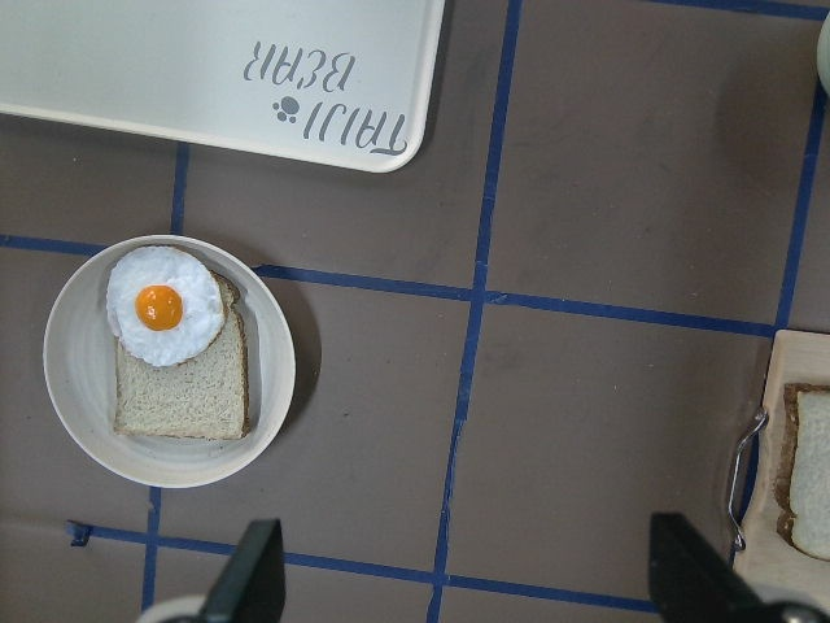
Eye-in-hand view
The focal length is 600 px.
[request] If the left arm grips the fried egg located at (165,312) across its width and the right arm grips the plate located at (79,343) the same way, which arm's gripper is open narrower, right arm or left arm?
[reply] left arm
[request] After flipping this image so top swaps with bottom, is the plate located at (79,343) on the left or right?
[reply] left
